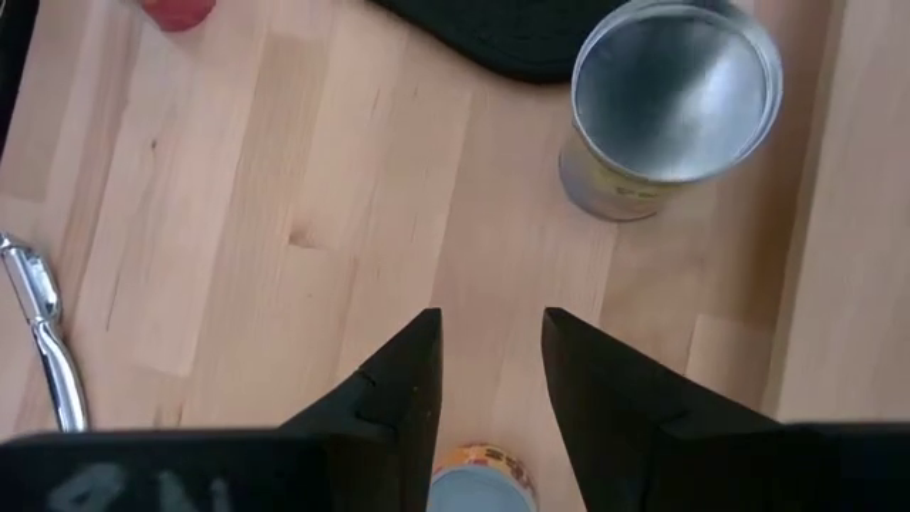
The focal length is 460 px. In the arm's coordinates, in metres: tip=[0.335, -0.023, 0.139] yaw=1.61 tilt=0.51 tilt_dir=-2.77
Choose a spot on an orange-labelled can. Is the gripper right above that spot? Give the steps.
Orange-labelled can: at (481, 482)
Spot straight below the gripper: (523, 323)
Gap right in the picture ~ -0.019 m
Gap up in the picture ~ -0.073 m
Picture right, in the arm's axes = (cos(yaw), sin(yaw)) = (cos(1.61), sin(1.61)) = (-0.039, 0.999)
Picture up, in the arm's axes = (-sin(yaw), cos(yaw)) = (-0.999, -0.039)
Move = gap right * picture right + gap up * picture up = -0.019 * (-0.039, 0.999) + (-0.073) * (-0.999, -0.039) = (0.074, -0.016) m
Goal = tip + move = (0.335, -0.023) + (0.074, -0.016) = (0.409, -0.039) m
Distance to move = sqrt(0.074**2 + (-0.016)**2) = 0.076 m
Lined up (within 0.02 m)? 0.076 >= 0.02, so no
